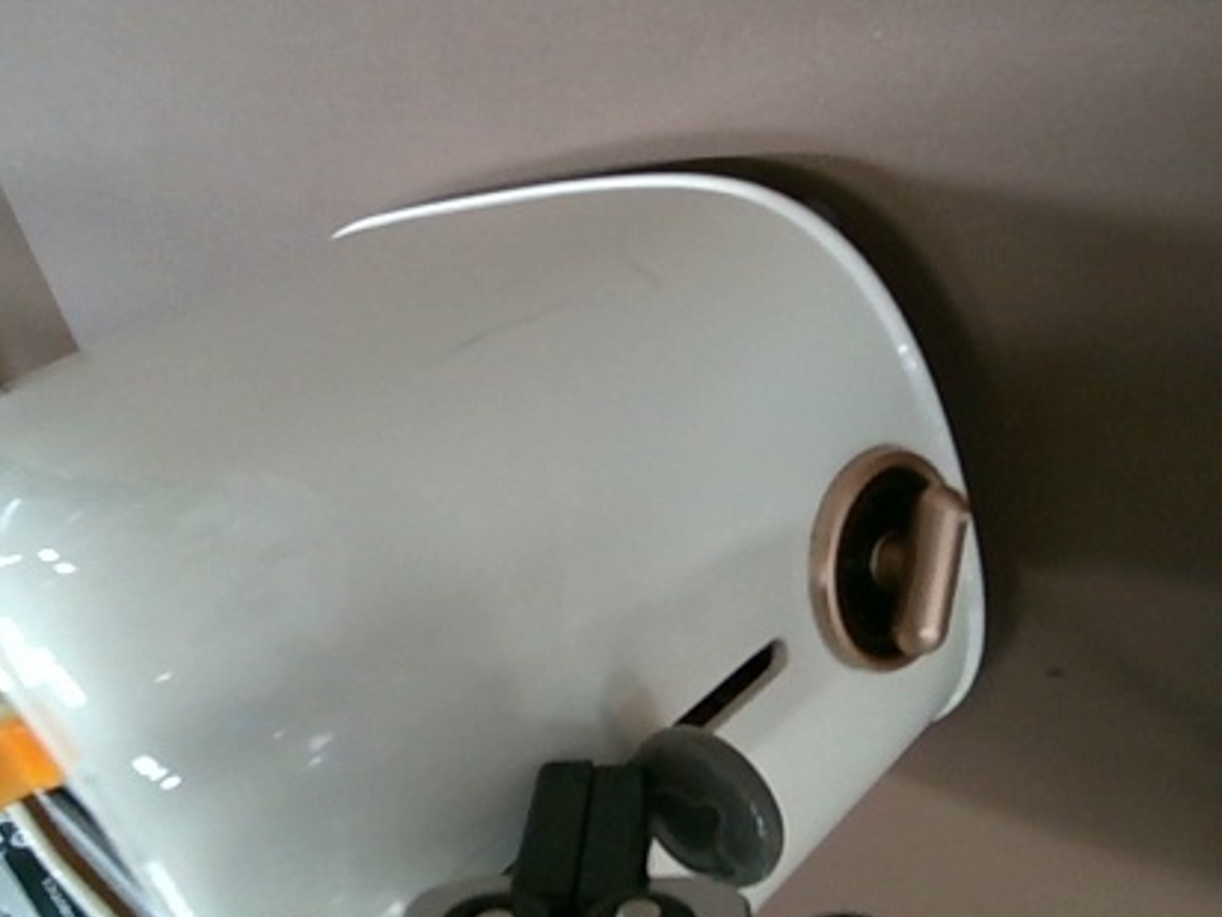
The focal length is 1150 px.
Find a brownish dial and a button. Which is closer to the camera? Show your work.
Brownish dial: at (888, 559), depth ≈ 20.0 cm
Button: at (719, 805), depth ≈ 15.2 cm
Depths: 15.2 < 20.0
Closer: button
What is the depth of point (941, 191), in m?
0.212
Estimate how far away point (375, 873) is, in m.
0.146
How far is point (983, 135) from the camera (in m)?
0.201
